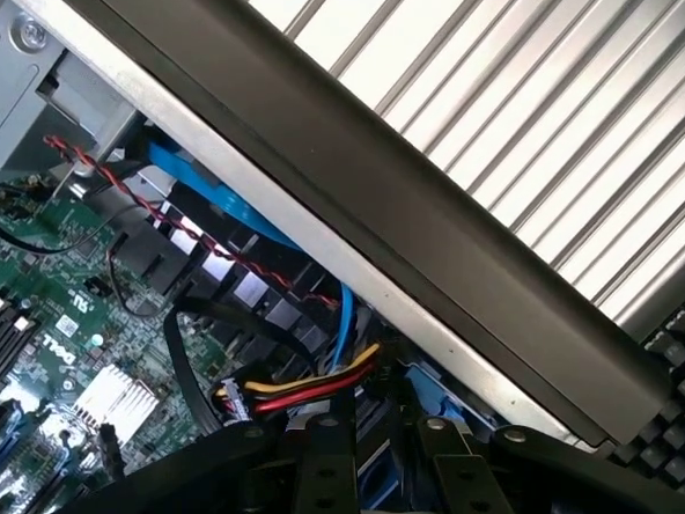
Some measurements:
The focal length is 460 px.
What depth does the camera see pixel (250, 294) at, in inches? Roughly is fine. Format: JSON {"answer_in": 9}
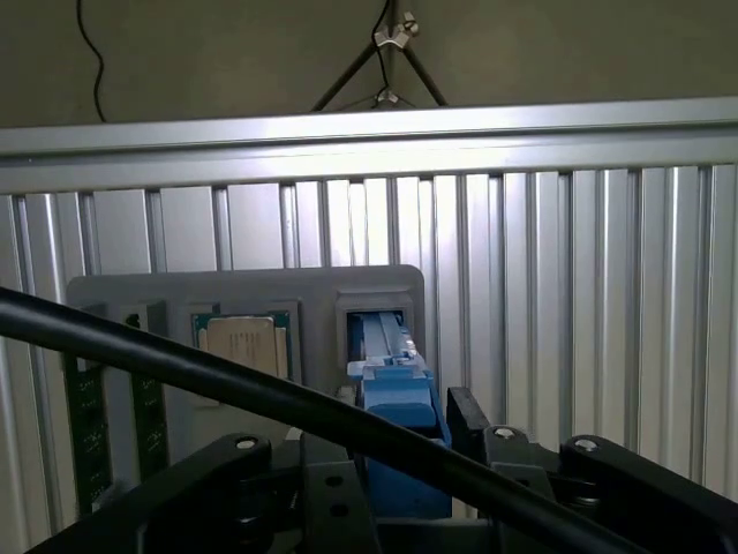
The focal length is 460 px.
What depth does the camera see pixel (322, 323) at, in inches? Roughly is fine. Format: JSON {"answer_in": 10}
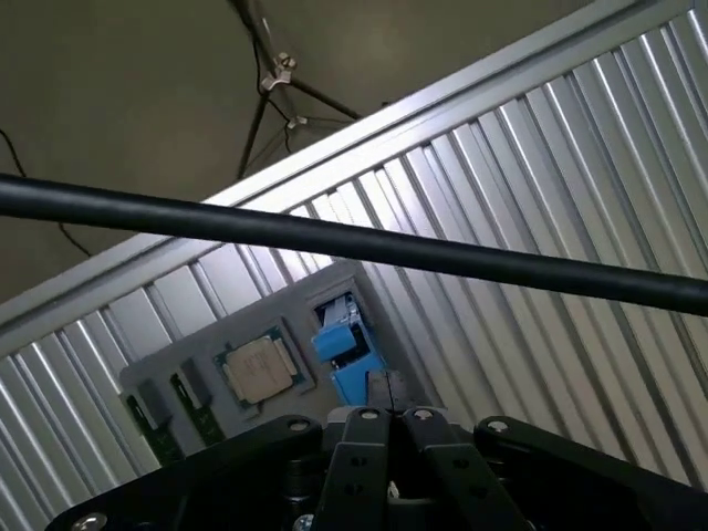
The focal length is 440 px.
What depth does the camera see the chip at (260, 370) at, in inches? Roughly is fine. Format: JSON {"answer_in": 12}
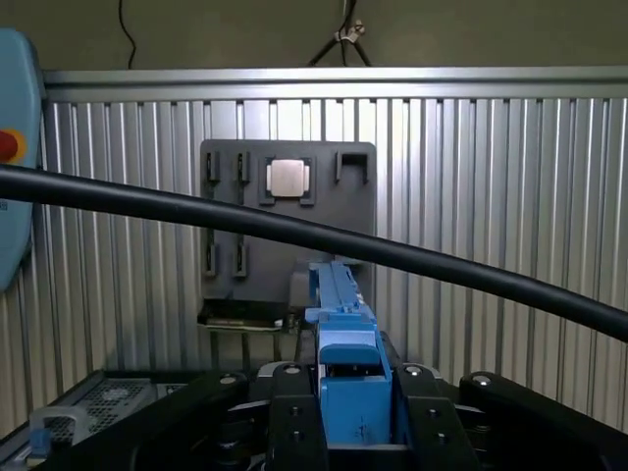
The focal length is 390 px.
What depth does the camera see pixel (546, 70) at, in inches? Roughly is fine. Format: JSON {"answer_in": 18}
